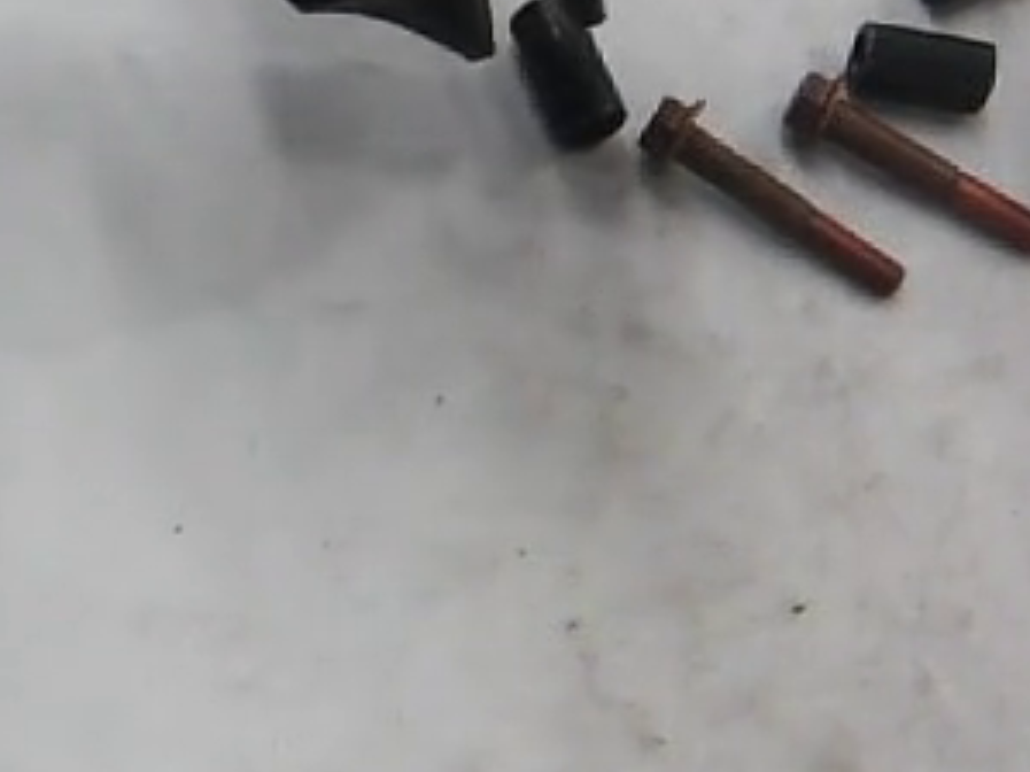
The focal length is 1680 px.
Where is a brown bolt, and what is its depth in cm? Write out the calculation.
Pixel: (676, 136)
Endpoints: (651, 117), (904, 271)
Apparent span = √((904 - 651)² + (271 - 117)²) = 296 px
Physical span ≈ 7.3 cm
Depth = focal length · physical span / apparent span = 1680 · 7.3 / 296 = 41.4 cm
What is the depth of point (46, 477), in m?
0.384
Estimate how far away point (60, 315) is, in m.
0.393
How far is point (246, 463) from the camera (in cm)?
39.1
